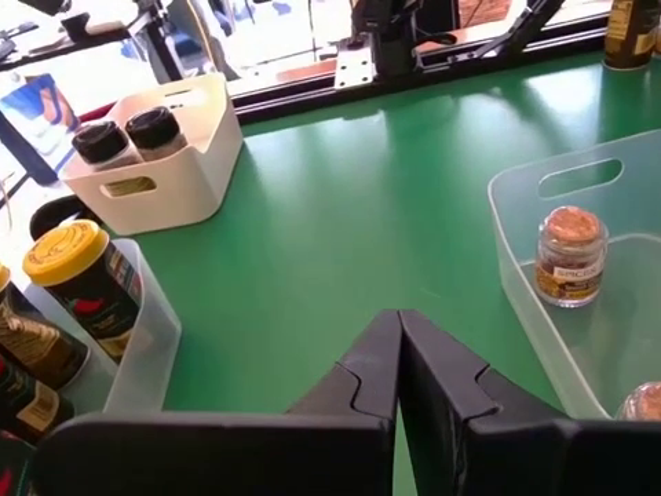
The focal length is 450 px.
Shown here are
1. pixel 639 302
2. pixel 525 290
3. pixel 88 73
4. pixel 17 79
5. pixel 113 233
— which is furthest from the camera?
pixel 88 73

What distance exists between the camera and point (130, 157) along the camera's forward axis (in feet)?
1.389

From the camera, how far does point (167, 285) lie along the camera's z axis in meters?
0.410

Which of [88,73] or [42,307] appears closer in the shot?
[42,307]

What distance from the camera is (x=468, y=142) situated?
0.452 m

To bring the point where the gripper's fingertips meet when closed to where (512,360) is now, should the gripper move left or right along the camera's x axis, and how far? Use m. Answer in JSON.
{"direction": "right", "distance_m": 0.098}

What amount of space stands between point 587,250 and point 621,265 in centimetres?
7.6

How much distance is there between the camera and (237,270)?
40.0 cm

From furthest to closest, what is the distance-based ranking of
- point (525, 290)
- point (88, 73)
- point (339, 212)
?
1. point (88, 73)
2. point (339, 212)
3. point (525, 290)

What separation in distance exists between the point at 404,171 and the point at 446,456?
39.9cm

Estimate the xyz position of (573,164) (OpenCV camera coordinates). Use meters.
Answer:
(0.155, -0.053, 0.274)

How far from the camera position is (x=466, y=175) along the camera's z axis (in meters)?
0.417

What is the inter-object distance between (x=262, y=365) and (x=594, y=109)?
1.346ft

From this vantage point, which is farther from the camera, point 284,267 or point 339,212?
point 339,212

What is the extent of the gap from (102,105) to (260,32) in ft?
3.733

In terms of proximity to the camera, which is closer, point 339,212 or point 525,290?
point 525,290

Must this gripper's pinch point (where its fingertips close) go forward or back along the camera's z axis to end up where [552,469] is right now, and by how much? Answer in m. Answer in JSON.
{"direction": "back", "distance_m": 0.074}

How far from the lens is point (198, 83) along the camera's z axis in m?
0.555

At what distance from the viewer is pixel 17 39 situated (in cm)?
182.0

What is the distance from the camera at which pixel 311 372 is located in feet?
1.000

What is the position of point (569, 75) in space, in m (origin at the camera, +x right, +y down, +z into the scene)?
(0.277, -0.200, 0.498)

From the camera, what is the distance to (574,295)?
0.269 m

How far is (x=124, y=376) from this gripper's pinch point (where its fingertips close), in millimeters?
226

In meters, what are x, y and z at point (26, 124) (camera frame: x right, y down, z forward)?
(-1.659, -0.675, 2.529)

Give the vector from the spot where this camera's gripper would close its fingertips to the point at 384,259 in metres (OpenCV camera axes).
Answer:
(0.028, -0.011, 0.256)

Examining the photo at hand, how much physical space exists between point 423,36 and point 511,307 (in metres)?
0.435

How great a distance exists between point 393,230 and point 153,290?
19.6 centimetres
